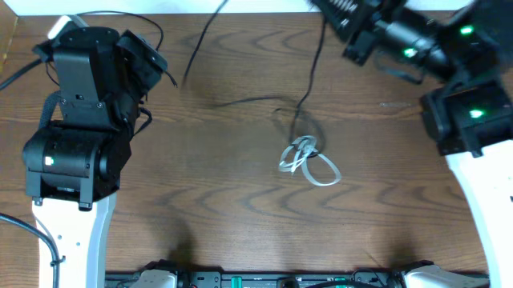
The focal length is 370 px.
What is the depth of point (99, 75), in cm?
35.9
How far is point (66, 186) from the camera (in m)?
0.34
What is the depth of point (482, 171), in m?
0.39
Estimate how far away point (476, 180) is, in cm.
39.4
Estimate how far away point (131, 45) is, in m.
0.49
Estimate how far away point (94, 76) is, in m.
0.35
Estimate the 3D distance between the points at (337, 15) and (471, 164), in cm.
22.7
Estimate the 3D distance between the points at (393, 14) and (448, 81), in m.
0.11
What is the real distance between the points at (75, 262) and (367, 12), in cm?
39.7
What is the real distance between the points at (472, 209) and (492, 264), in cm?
6.3
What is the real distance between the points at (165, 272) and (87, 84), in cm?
44.7
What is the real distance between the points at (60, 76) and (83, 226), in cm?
14.5
